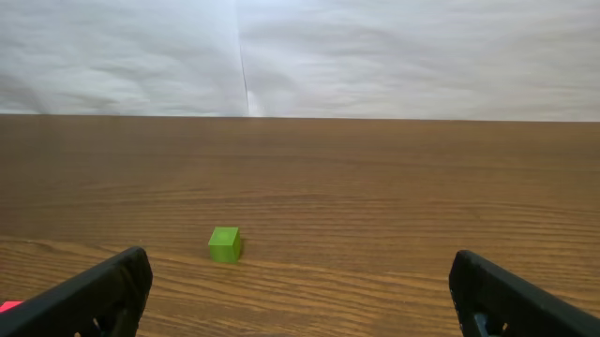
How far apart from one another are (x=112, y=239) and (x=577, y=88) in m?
0.778

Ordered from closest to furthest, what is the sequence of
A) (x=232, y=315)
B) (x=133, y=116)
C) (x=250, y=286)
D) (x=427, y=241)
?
1. (x=232, y=315)
2. (x=250, y=286)
3. (x=427, y=241)
4. (x=133, y=116)

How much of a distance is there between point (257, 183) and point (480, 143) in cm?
38.4

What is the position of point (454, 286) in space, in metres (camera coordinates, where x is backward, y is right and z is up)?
(-0.096, 0.049, -0.036)

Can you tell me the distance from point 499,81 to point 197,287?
600 mm

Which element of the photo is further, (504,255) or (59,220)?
(59,220)

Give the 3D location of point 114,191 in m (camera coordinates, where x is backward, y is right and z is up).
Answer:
(-0.456, -0.275, -0.029)

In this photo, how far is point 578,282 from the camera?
0.286 m

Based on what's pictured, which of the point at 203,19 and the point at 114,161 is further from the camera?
the point at 203,19

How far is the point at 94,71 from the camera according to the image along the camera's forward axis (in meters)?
0.678

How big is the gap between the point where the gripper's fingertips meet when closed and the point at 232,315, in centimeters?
21.0

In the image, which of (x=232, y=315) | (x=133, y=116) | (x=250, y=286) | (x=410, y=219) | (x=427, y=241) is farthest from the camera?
(x=133, y=116)

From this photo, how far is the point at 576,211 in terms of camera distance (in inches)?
14.52

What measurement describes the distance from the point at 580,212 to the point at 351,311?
0.317 metres

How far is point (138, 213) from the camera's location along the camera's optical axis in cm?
40.8

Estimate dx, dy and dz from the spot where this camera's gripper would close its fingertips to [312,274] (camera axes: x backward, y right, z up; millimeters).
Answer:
(-210, 14, -73)

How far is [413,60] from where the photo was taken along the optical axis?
1.835ft

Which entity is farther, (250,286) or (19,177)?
(19,177)

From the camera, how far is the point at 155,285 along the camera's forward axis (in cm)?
30.6

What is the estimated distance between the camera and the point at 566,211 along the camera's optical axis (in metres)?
0.370

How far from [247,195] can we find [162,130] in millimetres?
318

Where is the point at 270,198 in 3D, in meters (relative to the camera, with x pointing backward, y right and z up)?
(-0.424, -0.039, -0.037)

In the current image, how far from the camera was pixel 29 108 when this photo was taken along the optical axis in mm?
762

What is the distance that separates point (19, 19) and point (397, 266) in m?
0.865

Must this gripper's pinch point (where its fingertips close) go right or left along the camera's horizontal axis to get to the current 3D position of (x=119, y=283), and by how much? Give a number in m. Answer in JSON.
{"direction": "left", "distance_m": 0.049}

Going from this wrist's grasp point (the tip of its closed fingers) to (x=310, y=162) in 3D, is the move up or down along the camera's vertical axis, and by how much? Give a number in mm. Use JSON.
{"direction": "up", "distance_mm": 46}

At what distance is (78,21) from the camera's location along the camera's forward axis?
0.620m
